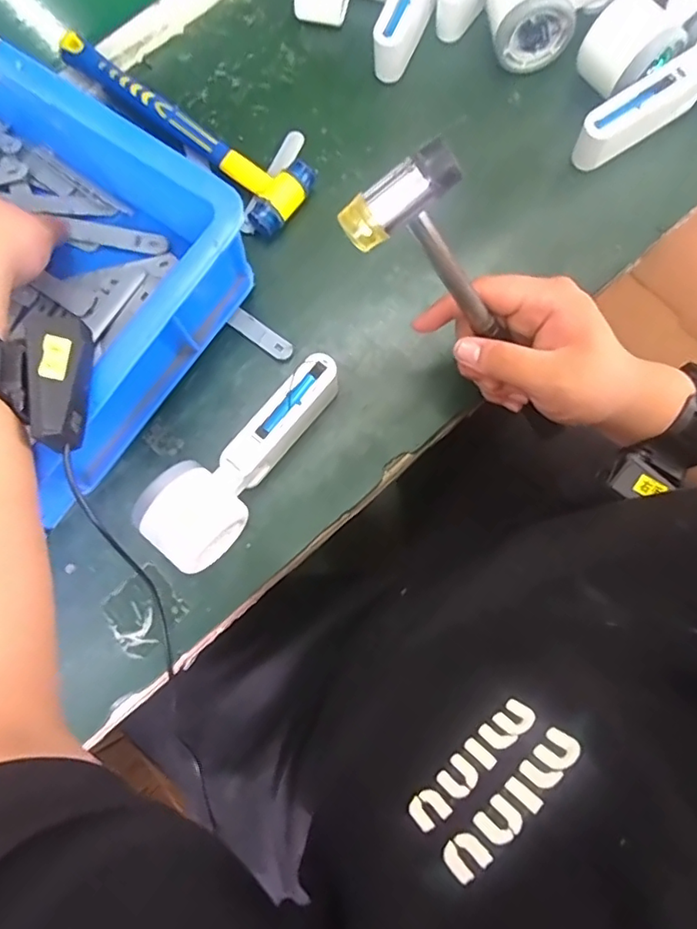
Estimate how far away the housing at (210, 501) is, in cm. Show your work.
Edge pixels: (336, 365), (154, 547)
Actual span across the view ≈ 17.7 cm
Apparent span = sqrt((336 - 154)^2 + (547 - 365)^2) = 257 px
Focal length ≈ 560 px
Distance = focal length * actual span / apparent span = 560 * 17.7 / 257 = 38.6 cm
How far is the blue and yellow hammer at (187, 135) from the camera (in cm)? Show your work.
Edge pixels: (58, 47), (311, 191)
Actual span across the view ≈ 23.4 cm
Apparent span = sqrt((311 - 58)^2 + (191 - 47)^2) = 291 px
Distance = focal length * actual span / apparent span = 560 * 23.4 / 291 = 45.0 cm
